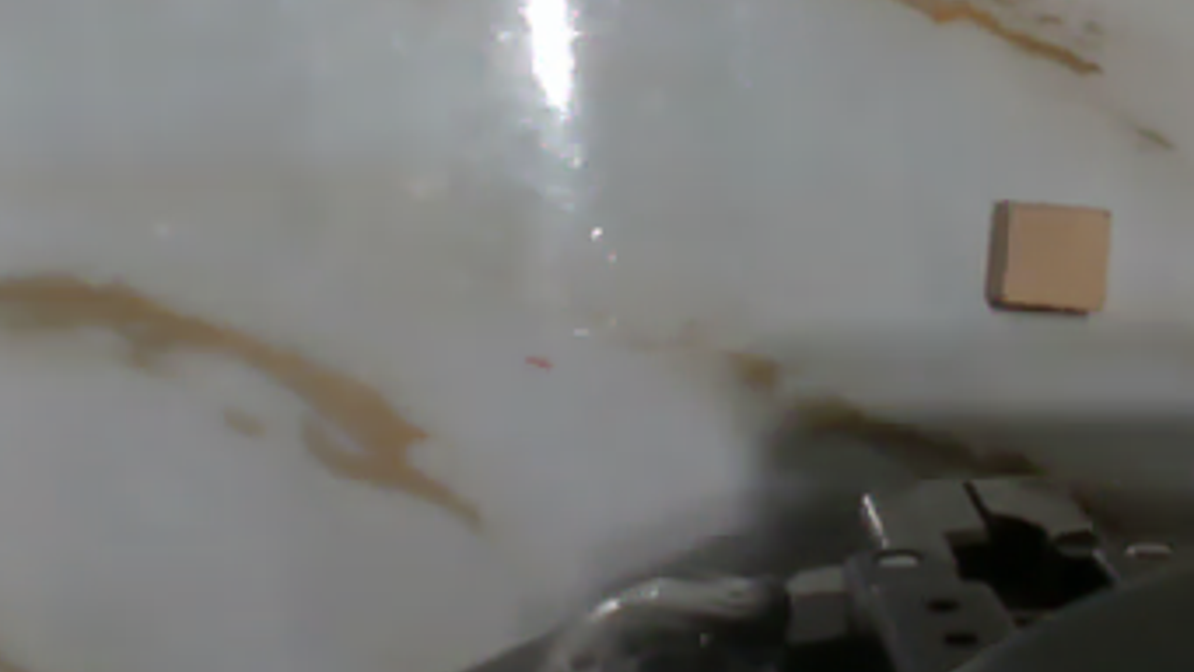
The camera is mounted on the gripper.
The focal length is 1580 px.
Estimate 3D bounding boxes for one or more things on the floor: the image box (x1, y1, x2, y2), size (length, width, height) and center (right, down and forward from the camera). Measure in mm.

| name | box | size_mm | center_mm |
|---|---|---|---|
| tan wooden block | [987, 203, 1110, 312] | [21, 21, 20] | [89, -16, 315] |

